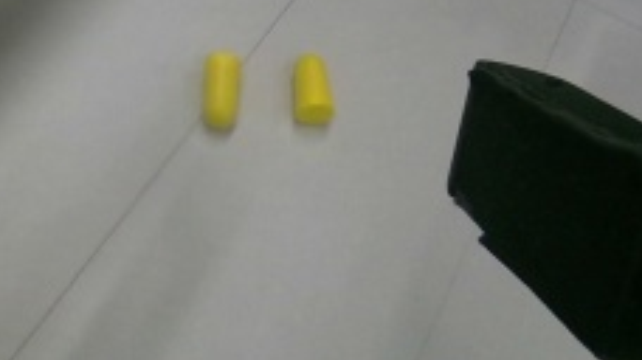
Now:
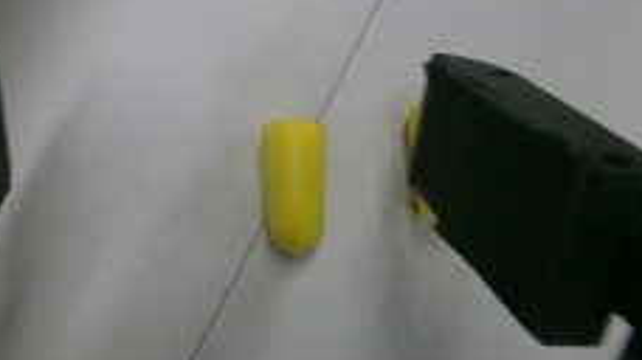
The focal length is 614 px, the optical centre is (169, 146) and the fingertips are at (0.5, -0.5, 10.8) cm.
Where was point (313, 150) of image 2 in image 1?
[232, 68]
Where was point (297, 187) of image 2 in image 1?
[221, 86]
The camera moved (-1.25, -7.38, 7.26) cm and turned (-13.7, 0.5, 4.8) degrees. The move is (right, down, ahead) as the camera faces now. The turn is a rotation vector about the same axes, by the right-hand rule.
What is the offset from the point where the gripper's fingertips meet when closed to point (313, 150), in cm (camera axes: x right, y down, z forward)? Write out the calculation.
Same point in image 1: (232, 68)
Lens distortion: small
With the camera's turn undone = (232, 68) rotated by (13.7, -0.5, -4.8) degrees = (217, -94)
Parallax in y = -94 - 150 = -244 px
Pixels from centre = -94 - 146 = -240 px
Depth = (focal length * move down - pixels from centre * move ahead) / parallax = (614 * (-7.38) - (-240) * 7.26) / (-244) = (-4531.32 - (-1742.4)) / (-244) = -2788.92 / (-244) = 11.4 cm
Right of the camera = (x - centre x) * depth / focal length = (313 - 169) * 11.4 / 614 = 2.7 cm
Down from the camera = (y - centre y) * depth / focal length = (150 - 146) * 11.4 / 614 = 0.1 cm
Offset = (right, down, depth) - fingertips = (2.7, 0.1, 11.4) - (0.5, -0.5, 10.8) = (2.2, 0.6, 0.6) cm
Between the fingers? maybe
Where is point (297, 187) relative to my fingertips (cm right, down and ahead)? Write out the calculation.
Same point in image 1: (221, 86)
Lens distortion: small
With the camera's turn undone = (221, 86) rotated by (13.7, -0.5, -4.8) degrees = (206, -73)
Parallax in y = -73 - 187 = -260 px
Pixels from centre = -73 - 146 = -219 px
Depth = (focal length * move down - pixels from centre * move ahead) / parallax = (614 * (-7.38) - (-219) * 7.26) / (-260) = (-4531.32 - (-1589.94)) / (-260) = -2941.38 / (-260) = 11.3 cm
Right of the camera = (x - centre x) * depth / focal length = (297 - 169) * 11.3 / 614 = 2.4 cm
Down from the camera = (y - centre y) * depth / focal length = (187 - 146) * 11.3 / 614 = 0.8 cm
Offset = (right, down, depth) - fingertips = (2.4, 0.8, 11.3) - (0.5, -0.5, 10.8) = (1.9, 1.3, 0.5) cm
Between the fingers? maybe
